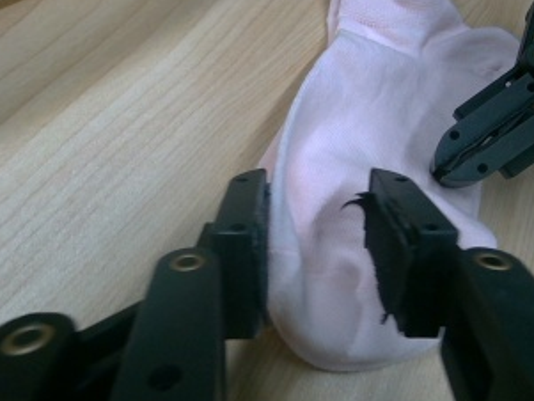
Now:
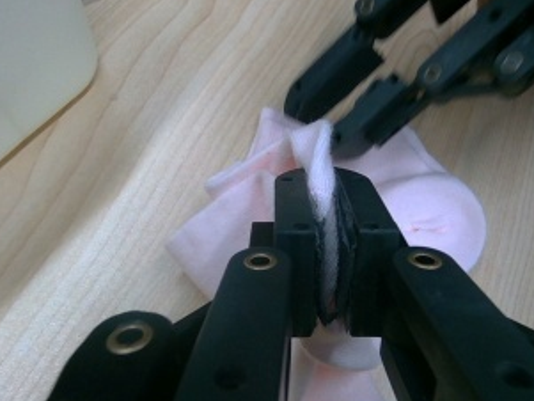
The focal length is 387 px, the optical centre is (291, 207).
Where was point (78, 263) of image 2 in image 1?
[154, 72]
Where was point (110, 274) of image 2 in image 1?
[185, 87]
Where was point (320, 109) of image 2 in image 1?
moved
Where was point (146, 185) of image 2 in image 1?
[221, 26]
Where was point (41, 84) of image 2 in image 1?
out of view
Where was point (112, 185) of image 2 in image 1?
[188, 18]
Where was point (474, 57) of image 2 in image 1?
moved
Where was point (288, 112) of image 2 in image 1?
moved
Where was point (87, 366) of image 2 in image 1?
on the gripper
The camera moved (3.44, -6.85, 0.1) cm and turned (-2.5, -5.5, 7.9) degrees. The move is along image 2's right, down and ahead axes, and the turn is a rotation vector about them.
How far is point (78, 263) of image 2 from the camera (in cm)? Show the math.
Same point in image 1: (154, 72)
Lens distortion: small
Corrected for the turn = (154, 72) rotated by (2.5, 5.5, -7.9) degrees = (175, 75)
Shift in y = 75 - 263 = -188 px
Pixels from centre = 75 - 207 = -132 px
Depth = (focal length * move down - pixels from centre * move ahead) / shift = (387 * (-6.85) - (-132) * 0.1) / (-188) = (-2650.95 - (-13.2)) / (-188) = -2637.75 / (-188) = 14.0 cm
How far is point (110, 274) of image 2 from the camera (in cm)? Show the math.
Same point in image 1: (185, 87)
Lens distortion: small
Corrected for the turn = (185, 87) rotated by (2.5, 5.5, -7.9) degrees = (206, 84)
Shift in y = 84 - 274 = -190 px
Pixels from centre = 84 - 207 = -123 px
Depth = (focal length * move down - pixels from centre * move ahead) / shift = (387 * (-6.85) - (-123) * 0.1) / (-190) = (-2650.95 - (-12.3)) / (-190) = -2638.65 / (-190) = 13.9 cm
